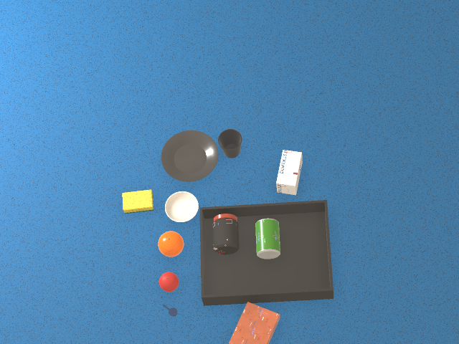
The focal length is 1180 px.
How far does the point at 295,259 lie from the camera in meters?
3.694

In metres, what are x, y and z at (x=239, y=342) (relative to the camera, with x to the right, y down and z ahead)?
(0.029, 0.513, 3.562)

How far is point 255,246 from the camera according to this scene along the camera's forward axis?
372.3 cm

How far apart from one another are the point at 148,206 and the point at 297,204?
1.572 feet

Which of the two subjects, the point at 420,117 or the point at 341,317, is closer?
the point at 341,317

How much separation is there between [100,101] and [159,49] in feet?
0.909

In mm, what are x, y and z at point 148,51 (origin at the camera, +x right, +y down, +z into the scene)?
(-278, -413, 4071)

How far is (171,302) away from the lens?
12.034 ft

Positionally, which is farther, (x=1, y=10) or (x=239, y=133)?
(x=1, y=10)

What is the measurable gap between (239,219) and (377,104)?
2.002ft

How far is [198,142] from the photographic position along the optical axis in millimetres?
3895

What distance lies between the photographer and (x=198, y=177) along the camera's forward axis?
3828 millimetres

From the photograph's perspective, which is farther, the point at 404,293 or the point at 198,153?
the point at 198,153

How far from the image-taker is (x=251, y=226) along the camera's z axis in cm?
375.5

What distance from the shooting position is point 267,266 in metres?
3.691

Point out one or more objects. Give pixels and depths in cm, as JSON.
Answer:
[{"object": "bowl", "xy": [181, 206], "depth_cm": 380.3}, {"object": "cup", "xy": [230, 142], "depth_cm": 388.4}]

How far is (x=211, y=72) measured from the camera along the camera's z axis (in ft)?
13.173

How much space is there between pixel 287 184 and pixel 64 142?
0.775 metres
